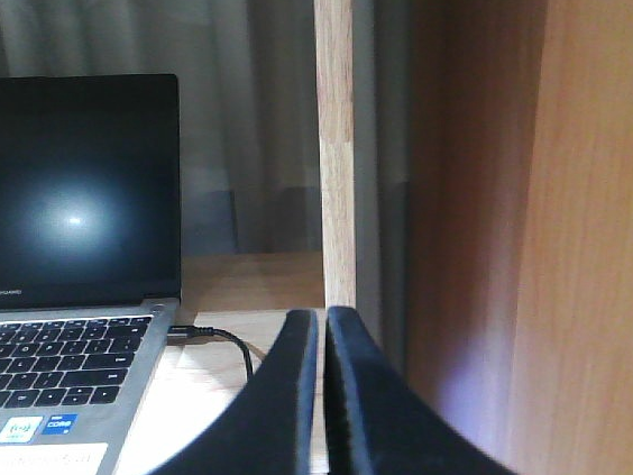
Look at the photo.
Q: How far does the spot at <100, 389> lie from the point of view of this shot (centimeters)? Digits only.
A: 40.5
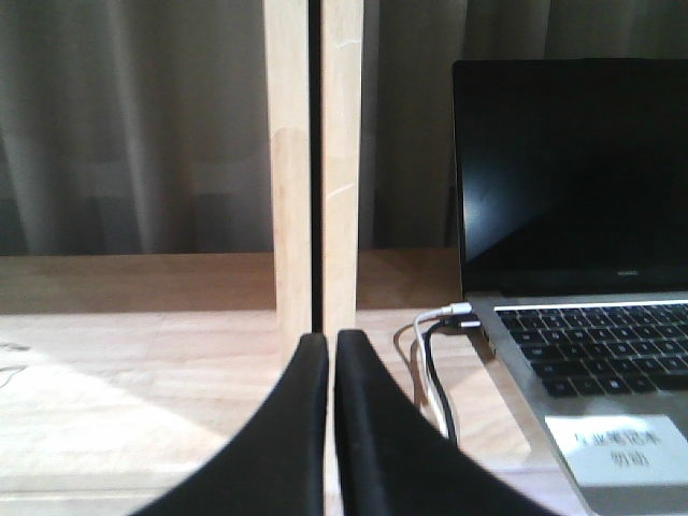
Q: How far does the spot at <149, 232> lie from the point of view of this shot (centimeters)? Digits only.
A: 64.8
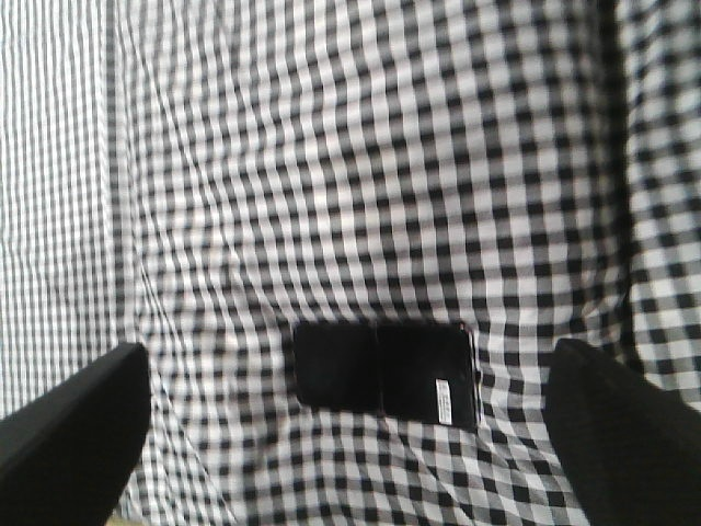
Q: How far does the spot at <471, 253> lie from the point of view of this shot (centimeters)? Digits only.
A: 38.6
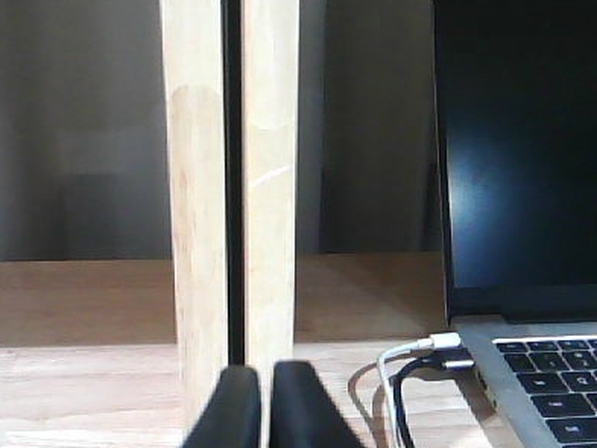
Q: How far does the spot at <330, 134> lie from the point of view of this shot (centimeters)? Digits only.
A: 63.1
